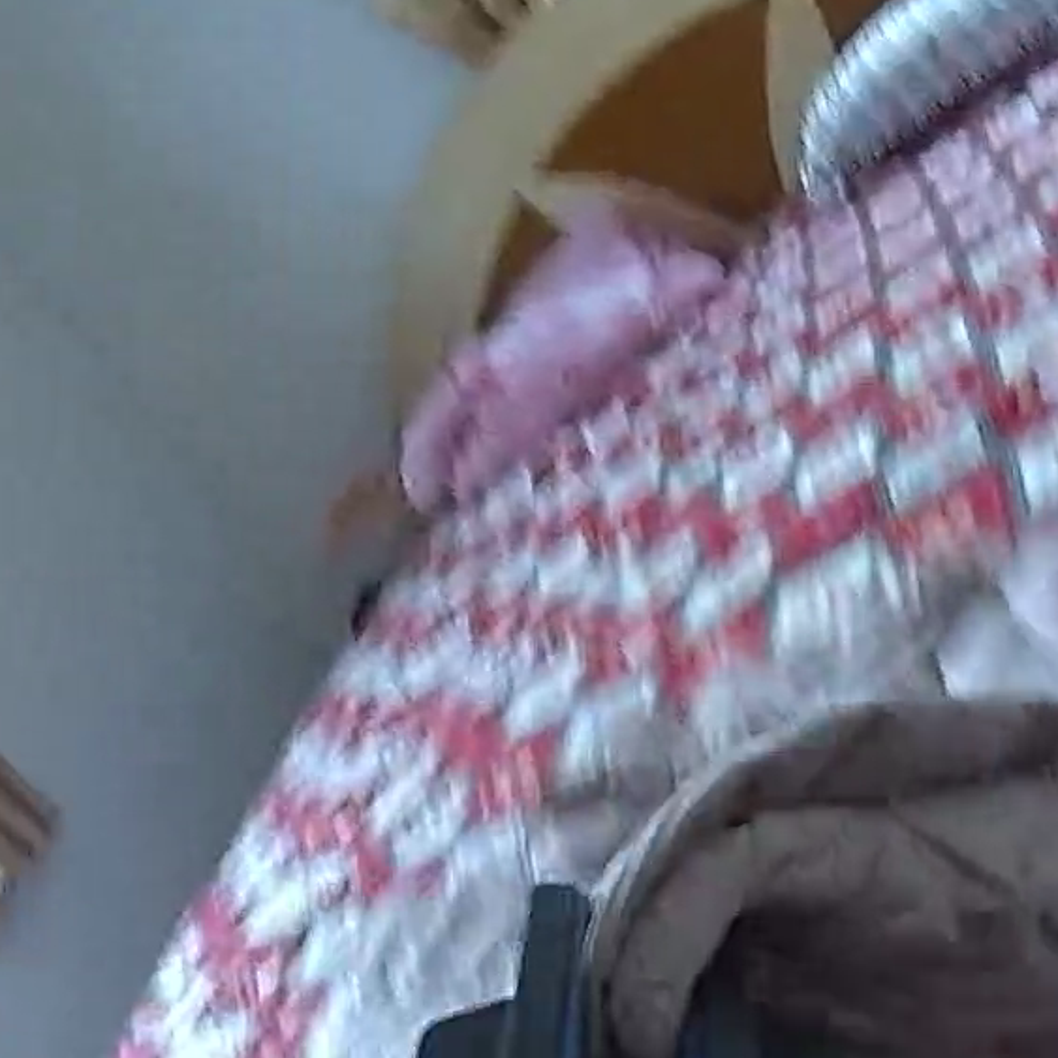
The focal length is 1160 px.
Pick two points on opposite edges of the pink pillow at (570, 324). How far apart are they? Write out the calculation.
Physical span ≈ 56.2 cm
Endpoints: (403, 483), (665, 236)
Span in the image = √((665 - 403)² + (483 - 236)²) = 360 px
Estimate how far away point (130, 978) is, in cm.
182.4
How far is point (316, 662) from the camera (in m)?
2.47
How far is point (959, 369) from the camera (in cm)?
79.9
